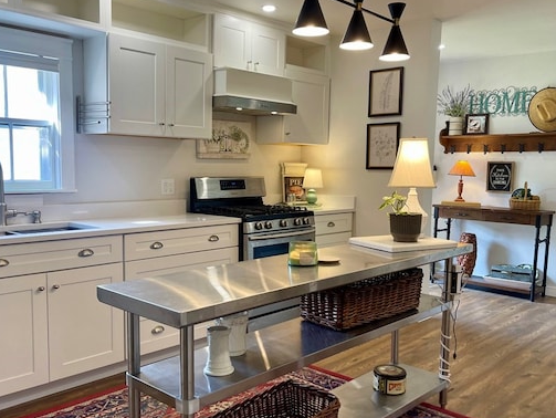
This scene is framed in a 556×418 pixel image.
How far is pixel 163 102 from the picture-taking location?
359cm

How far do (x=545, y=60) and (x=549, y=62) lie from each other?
0.17 feet

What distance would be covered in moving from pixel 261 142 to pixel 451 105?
2.62 metres

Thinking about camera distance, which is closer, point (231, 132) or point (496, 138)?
point (231, 132)

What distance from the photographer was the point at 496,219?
542 centimetres

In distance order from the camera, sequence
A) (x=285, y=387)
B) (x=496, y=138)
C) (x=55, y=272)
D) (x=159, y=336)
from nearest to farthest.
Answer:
(x=285, y=387) → (x=55, y=272) → (x=159, y=336) → (x=496, y=138)

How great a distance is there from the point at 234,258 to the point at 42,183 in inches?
54.5

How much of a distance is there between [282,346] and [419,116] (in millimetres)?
3021

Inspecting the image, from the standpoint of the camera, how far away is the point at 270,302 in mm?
1645

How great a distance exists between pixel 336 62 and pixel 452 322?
9.59ft

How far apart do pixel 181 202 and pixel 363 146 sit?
175 centimetres

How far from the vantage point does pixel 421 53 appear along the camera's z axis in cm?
441

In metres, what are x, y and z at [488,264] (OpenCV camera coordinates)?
(2.34, 0.62, 5.97)

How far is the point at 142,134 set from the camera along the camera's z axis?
3.50m

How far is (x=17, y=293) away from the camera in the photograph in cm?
262

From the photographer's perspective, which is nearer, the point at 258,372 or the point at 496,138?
the point at 258,372

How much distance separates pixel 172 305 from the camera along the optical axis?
4.73ft

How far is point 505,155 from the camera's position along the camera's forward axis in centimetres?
576

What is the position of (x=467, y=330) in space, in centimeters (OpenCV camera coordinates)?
(151, 97, 426)

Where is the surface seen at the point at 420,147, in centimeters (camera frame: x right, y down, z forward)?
(70, -30, 263)

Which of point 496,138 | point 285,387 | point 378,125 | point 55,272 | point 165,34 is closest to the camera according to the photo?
point 285,387

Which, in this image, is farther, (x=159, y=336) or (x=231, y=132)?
(x=231, y=132)

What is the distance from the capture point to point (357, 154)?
485 centimetres
